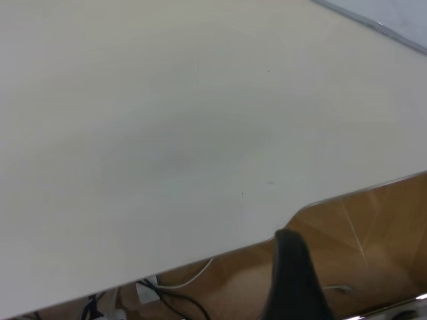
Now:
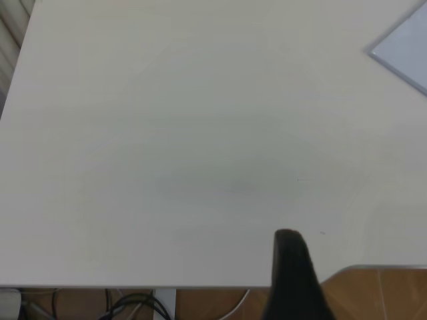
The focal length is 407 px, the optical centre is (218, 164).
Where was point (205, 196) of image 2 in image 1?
[146, 178]
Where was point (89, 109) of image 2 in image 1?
out of view
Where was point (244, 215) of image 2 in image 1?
[191, 186]
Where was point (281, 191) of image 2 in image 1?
[222, 151]
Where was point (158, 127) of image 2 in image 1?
[75, 118]
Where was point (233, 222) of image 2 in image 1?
[182, 197]
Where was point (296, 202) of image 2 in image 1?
[239, 158]
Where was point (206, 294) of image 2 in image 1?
hidden
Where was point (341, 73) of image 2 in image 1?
[252, 9]
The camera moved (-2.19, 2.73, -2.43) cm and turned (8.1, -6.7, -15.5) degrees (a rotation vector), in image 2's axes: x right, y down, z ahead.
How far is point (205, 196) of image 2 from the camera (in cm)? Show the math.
Same point in image 1: (146, 178)
Lens distortion: small
Without the rotation = (146, 178) rotated by (-8.1, 6.7, 15.5) degrees = (184, 222)
Shift in y = 222 − 196 = 26 px
Pixels from centre = 222 − 164 = 58 px
Depth = (focal length × move down − pixels from centre × move ahead) / shift = (407 × 2.73 − 58 × (-2.43)) / 26 = (1111.11 − (-140.94)) / 26 = 1252.05 / 26 = 48.2 cm
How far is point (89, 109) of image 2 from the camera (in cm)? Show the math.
Same point in image 1: out of view, so can't triangulate
Estimated depth ≈ 54.1 cm
